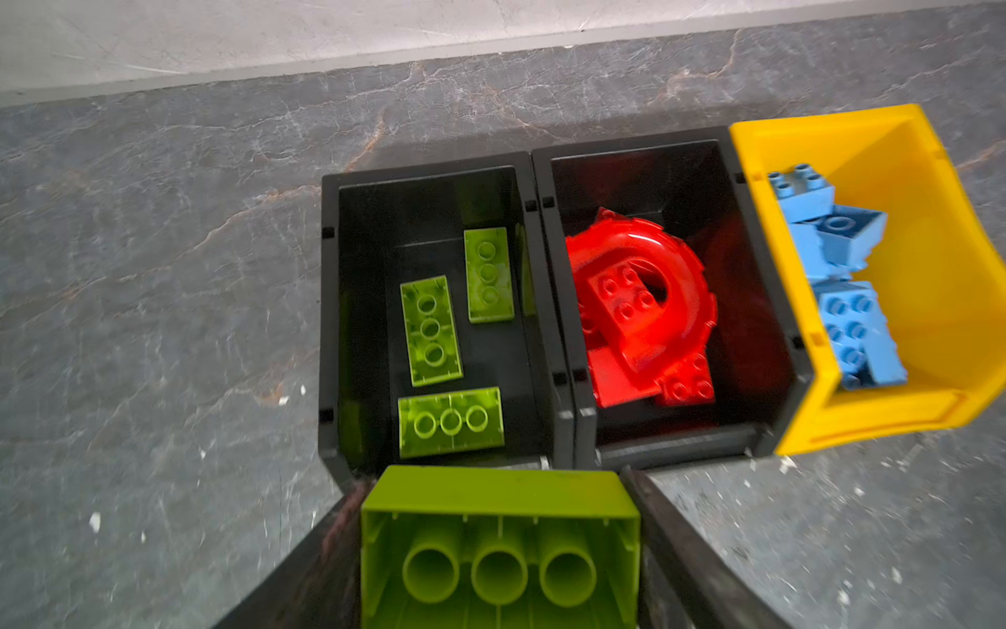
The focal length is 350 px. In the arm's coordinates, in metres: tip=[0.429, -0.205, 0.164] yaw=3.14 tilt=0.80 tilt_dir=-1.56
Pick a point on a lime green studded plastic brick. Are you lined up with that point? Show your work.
Lime green studded plastic brick: pixel (431, 337)
Where the gripper would land, going straight down: (500, 501)
Gap right in the image: about -0.046 m
Gap up in the image: about 0.071 m
Image right, in the arm's axes = (cos(yaw), sin(yaw)) = (cos(3.14), sin(3.14)) = (-1.000, 0.002)
Image up, in the arm's axes = (-sin(yaw), cos(yaw)) = (-0.002, -1.000)
Move = gap right * image right + gap up * image up = -0.046 * (-1.000, 0.002) + 0.071 * (-0.002, -1.000) = (0.046, -0.071) m
Target = tip + move = (0.429, -0.205) + (0.046, -0.071) = (0.475, -0.276) m
Distance to move = sqrt(0.046^2 + (-0.071)^2) = 0.085 m
Lined up (within 0.02 m)? 0.085 >= 0.02, so no
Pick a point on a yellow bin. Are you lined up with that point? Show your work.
Yellow bin: pixel (857, 155)
Where the gripper would land, going straight down: (500, 501)
Gap right in the image: about 0.240 m
Gap up in the image: about 0.176 m
Image right, in the arm's axes = (cos(yaw), sin(yaw)) = (cos(3.14), sin(3.14)) = (-1.000, 0.002)
Image up, in the arm's axes = (-sin(yaw), cos(yaw)) = (-0.002, -1.000)
Move = gap right * image right + gap up * image up = 0.240 * (-1.000, 0.002) + 0.176 * (-0.002, -1.000) = (-0.240, -0.176) m
Target = tip + move = (0.429, -0.205) + (-0.240, -0.176) = (0.189, -0.381) m
Distance to move = sqrt((-0.240)^2 + (-0.176)^2) = 0.298 m
Lined up (within 0.02 m)? 0.298 >= 0.02, so no
